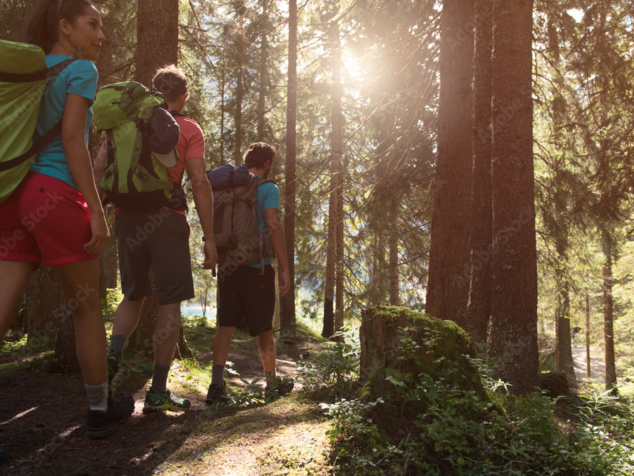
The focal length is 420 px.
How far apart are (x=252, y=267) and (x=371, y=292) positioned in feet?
42.7

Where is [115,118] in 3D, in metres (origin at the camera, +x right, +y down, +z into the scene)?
(-1.41, -0.84, 3.00)

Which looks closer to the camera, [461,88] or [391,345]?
[391,345]

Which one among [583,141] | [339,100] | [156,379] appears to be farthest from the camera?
[339,100]

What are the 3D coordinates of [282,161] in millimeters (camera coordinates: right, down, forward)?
(-1372, -3005, 16759)

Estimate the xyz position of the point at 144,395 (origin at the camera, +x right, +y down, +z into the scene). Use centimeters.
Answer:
(-156, 142, 386)

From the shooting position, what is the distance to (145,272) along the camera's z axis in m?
3.22

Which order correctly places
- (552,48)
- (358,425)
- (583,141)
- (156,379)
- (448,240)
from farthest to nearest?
(583,141) → (552,48) → (448,240) → (156,379) → (358,425)

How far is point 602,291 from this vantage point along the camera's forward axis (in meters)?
16.2

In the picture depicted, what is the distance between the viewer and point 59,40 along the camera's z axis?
2.52 metres

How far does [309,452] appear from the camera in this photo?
235 cm

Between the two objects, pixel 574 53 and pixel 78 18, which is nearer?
pixel 78 18

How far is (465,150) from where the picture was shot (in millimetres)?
5990

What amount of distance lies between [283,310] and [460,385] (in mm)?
9926

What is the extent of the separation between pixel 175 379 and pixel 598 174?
7.87m

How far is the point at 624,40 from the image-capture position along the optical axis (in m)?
7.76

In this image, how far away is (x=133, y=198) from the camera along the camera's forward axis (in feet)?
9.87

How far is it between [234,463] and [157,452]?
55cm

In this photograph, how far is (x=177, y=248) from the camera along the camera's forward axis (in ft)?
10.3

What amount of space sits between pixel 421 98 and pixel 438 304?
12.3ft

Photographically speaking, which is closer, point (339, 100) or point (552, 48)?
point (552, 48)

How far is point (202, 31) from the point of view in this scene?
7075mm

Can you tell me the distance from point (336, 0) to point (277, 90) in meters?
6.16
